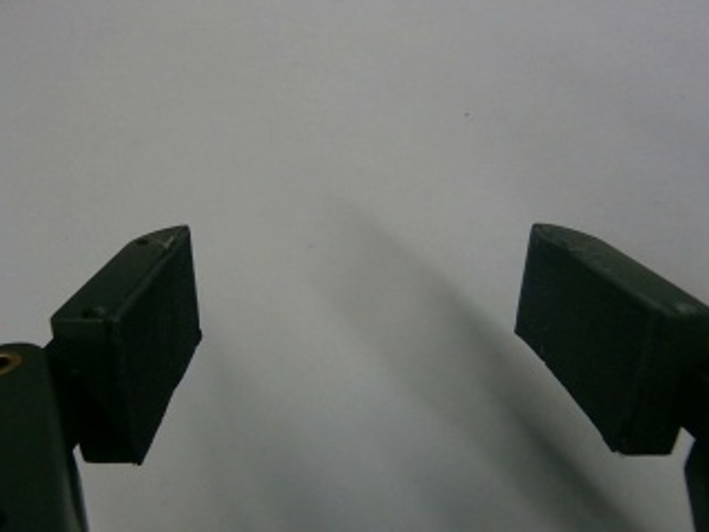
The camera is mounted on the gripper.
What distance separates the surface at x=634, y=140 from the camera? approximately 145mm
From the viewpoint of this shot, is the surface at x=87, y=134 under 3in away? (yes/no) no
